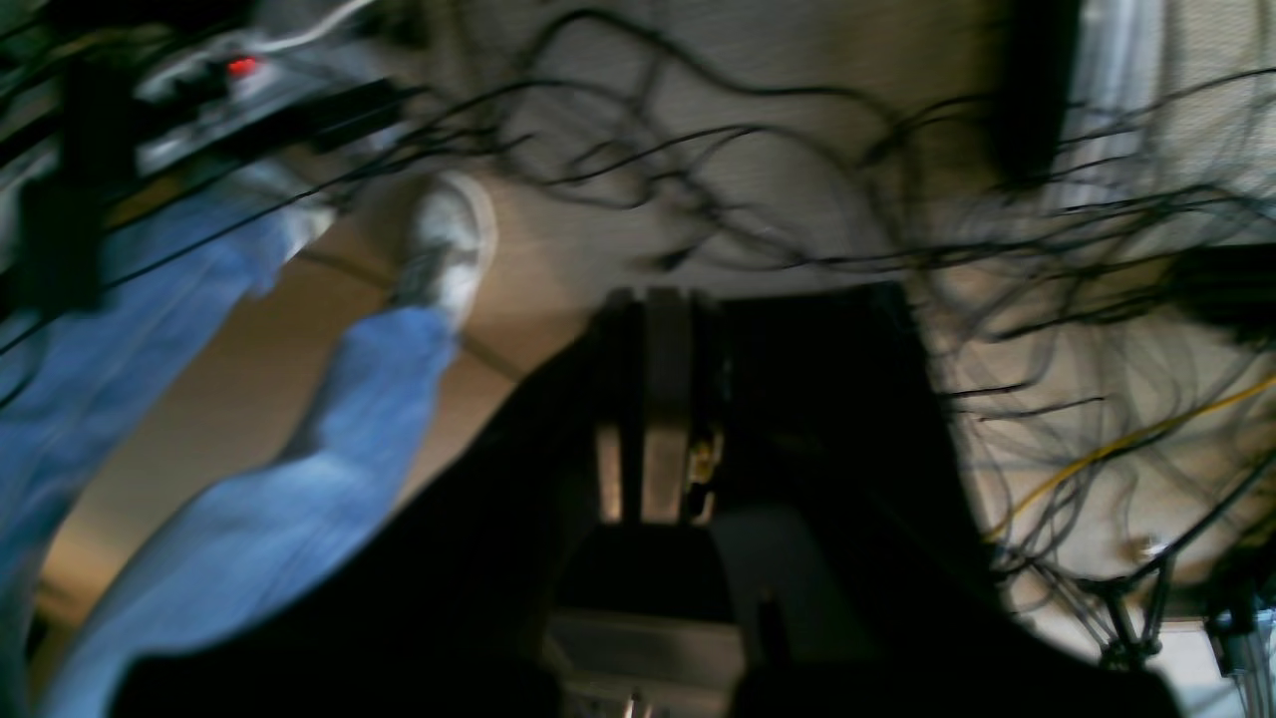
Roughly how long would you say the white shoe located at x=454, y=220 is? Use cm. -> 18.8 centimetres
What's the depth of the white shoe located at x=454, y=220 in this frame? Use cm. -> 74.7 centimetres
